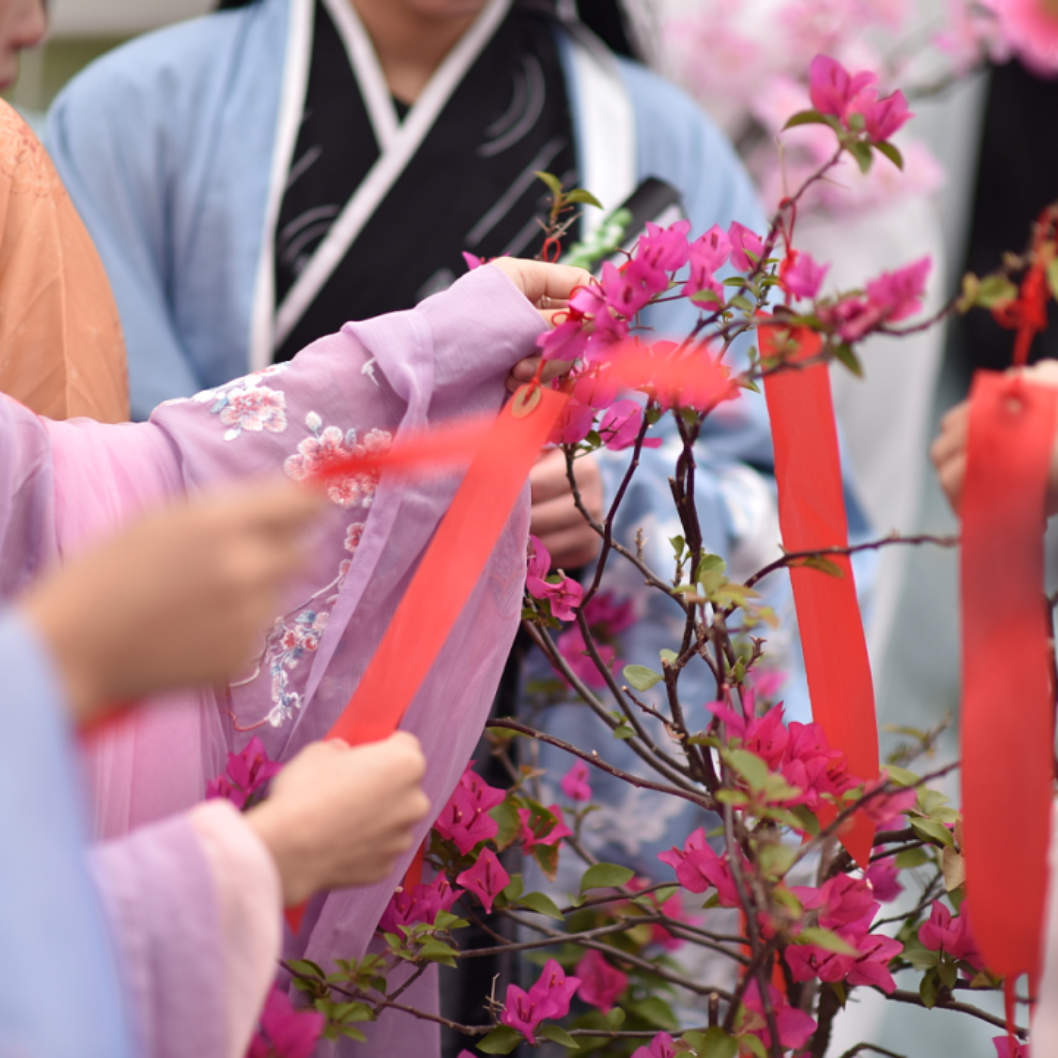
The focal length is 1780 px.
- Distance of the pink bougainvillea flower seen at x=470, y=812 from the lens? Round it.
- 102 cm.
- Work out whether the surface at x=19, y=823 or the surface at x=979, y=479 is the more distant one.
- The surface at x=979, y=479.
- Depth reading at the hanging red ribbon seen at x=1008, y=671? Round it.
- 82 cm.
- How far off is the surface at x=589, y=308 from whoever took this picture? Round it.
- 89 cm.
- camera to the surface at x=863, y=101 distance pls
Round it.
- 86 cm.
